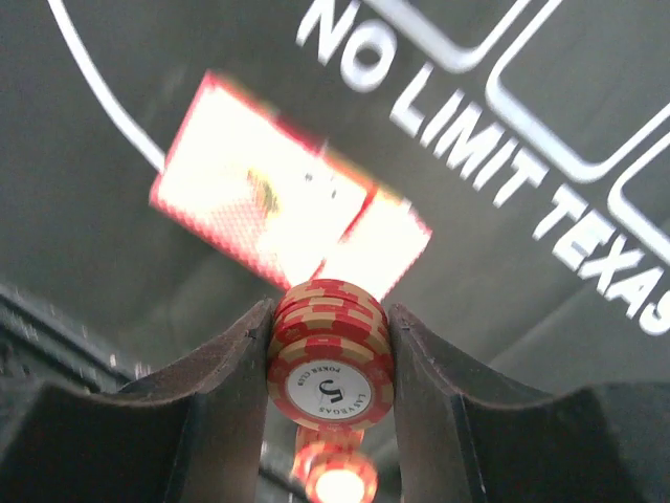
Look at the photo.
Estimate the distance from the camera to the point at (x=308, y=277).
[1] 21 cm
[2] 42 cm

[1]

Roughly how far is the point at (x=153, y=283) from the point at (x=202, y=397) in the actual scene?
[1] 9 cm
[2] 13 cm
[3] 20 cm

[3]

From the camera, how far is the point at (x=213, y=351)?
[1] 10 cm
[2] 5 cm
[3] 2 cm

[1]

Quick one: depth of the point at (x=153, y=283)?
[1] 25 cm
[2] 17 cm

[1]

